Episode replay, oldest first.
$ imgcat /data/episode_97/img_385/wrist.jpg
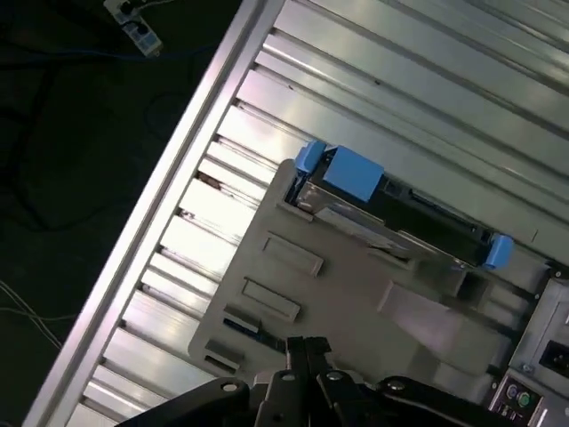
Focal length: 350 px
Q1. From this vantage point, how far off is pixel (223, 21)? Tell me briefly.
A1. 118.9 centimetres from the camera.

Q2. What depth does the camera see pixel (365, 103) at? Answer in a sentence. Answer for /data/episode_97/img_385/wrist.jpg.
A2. I'd estimate 34.6 centimetres.

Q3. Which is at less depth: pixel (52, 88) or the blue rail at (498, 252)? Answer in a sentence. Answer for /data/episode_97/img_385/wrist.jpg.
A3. The blue rail at (498, 252) is nearer.

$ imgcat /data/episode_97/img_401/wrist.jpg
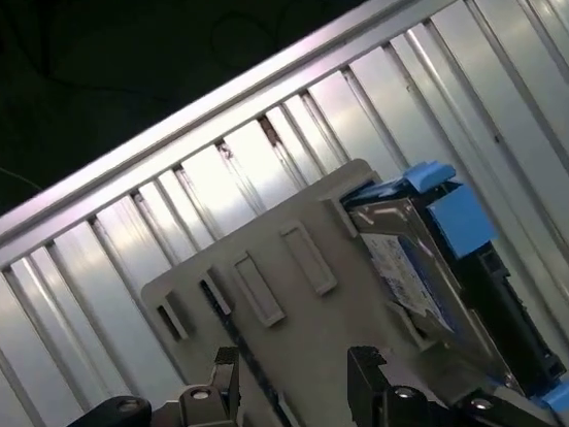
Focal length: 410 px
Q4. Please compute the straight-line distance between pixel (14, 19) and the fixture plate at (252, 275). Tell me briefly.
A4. Close to 126.3 centimetres.

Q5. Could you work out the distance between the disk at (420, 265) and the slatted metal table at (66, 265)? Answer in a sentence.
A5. That's roughly 27.1 centimetres.

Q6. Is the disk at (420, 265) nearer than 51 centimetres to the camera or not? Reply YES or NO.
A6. YES.

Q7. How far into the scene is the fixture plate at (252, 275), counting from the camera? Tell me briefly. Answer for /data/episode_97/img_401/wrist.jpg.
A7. 31.4 centimetres from the camera.

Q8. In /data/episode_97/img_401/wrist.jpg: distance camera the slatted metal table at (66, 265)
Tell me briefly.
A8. 32.4 centimetres or so.

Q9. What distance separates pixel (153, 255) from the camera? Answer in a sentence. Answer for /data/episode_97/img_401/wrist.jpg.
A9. I'd say 32.6 centimetres.

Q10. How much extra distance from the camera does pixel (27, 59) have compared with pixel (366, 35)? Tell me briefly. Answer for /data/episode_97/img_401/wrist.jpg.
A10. Approximately 79.3 centimetres.

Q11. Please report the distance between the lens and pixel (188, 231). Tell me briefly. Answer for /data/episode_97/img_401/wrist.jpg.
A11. Looks like 32.9 centimetres.

